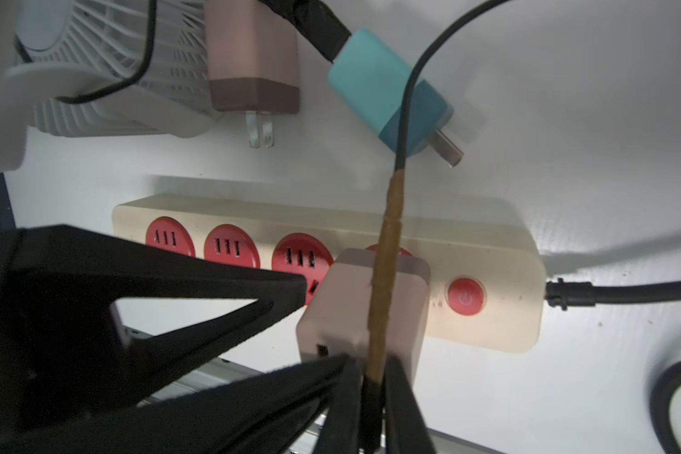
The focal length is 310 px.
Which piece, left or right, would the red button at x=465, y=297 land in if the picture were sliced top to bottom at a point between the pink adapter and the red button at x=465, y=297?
Right.
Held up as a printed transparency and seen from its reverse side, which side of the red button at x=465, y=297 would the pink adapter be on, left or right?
Right.
